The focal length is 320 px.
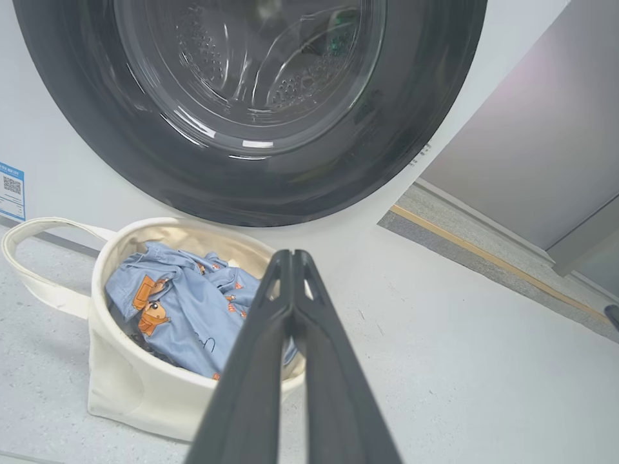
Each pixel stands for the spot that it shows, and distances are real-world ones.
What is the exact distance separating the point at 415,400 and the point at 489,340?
48.9 cm

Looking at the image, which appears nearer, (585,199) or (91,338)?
(91,338)

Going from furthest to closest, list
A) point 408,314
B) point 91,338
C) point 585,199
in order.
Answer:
point 585,199 → point 408,314 → point 91,338

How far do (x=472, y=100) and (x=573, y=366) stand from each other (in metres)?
1.353

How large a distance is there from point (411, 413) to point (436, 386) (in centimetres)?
13.4

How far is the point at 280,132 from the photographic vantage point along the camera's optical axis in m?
0.431

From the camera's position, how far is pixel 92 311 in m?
0.317

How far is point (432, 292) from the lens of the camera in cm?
110.1

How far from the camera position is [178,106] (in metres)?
0.410

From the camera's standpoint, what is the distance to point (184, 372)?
12.26 inches

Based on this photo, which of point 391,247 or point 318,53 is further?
point 391,247

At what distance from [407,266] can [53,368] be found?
102.1 centimetres

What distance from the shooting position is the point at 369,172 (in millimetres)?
410

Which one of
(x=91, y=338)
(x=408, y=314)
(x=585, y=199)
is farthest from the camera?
(x=585, y=199)

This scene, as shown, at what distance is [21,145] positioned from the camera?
42.7cm

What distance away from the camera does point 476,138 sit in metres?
1.383

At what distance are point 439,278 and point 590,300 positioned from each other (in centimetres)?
104.5

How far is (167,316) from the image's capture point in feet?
1.237

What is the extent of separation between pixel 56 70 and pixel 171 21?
141 millimetres

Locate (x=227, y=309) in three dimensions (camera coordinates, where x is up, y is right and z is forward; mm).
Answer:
(-98, -103, 397)

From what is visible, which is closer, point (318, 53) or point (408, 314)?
point (318, 53)

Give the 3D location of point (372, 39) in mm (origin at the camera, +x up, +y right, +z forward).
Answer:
(211, 69, 341)

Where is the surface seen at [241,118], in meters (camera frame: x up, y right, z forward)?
(0.153, -0.093, 0.425)
